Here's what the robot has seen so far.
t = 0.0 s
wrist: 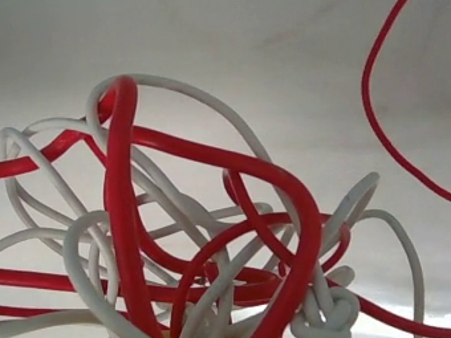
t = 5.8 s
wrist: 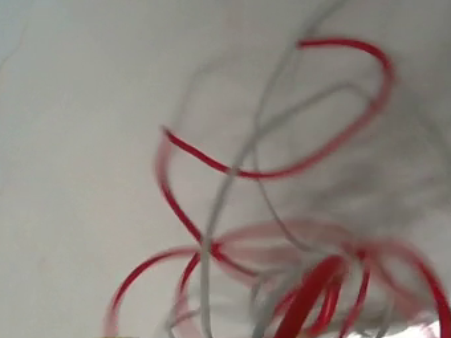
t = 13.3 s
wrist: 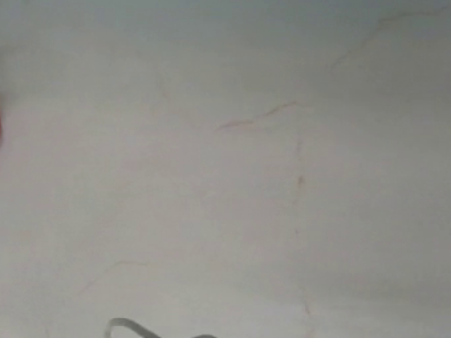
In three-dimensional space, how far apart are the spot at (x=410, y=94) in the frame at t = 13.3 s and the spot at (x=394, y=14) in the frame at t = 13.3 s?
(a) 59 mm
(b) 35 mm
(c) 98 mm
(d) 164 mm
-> b
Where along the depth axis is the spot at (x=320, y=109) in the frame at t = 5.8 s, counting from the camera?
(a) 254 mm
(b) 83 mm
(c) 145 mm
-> c
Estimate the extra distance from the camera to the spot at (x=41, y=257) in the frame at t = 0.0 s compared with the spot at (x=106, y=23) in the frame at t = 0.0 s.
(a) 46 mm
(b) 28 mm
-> a
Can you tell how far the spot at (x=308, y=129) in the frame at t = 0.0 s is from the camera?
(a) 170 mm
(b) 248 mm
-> a
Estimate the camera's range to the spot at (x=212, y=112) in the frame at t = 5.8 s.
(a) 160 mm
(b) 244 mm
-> a
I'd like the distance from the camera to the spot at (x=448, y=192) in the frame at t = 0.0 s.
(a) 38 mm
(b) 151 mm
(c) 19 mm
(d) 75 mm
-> b
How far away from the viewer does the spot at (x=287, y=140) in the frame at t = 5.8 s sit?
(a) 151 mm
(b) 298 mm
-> a
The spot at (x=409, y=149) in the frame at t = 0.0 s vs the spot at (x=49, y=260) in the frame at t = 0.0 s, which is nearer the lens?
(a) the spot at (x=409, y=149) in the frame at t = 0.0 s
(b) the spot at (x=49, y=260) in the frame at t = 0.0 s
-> a
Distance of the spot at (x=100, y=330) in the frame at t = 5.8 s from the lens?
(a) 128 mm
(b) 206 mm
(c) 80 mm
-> b
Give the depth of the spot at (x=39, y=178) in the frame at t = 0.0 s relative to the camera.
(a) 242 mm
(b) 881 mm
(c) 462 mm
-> a
